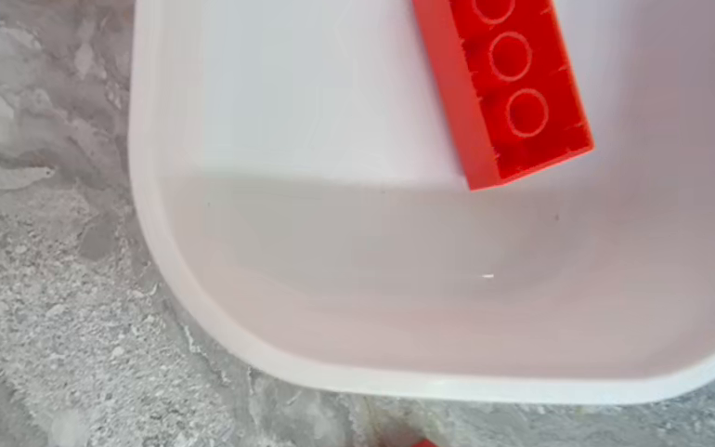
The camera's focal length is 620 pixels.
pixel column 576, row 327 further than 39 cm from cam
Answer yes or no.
No

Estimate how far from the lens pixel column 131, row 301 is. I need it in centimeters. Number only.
18.6

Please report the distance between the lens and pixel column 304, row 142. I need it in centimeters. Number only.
20.0

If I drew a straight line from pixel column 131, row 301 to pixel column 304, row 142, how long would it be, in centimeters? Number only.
7.2

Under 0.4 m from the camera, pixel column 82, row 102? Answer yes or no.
Yes

